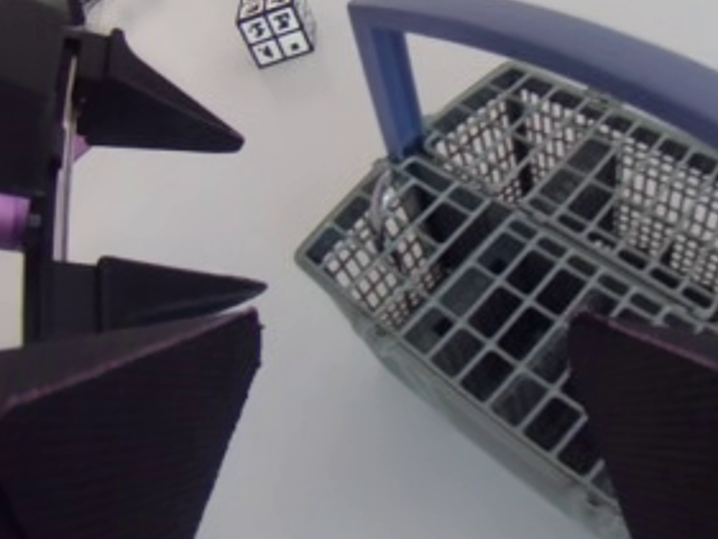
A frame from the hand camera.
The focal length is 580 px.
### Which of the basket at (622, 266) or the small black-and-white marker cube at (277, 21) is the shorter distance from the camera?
The basket.

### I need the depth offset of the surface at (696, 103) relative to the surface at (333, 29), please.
-44.6 cm.

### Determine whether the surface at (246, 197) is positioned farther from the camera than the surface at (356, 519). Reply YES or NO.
YES.

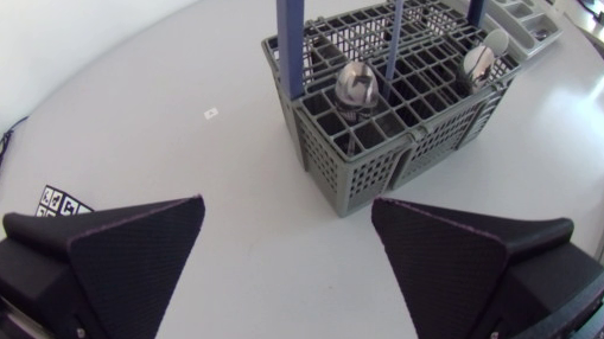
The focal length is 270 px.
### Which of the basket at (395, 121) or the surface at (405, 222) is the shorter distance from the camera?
The surface at (405, 222).

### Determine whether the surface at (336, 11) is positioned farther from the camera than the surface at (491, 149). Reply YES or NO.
YES.

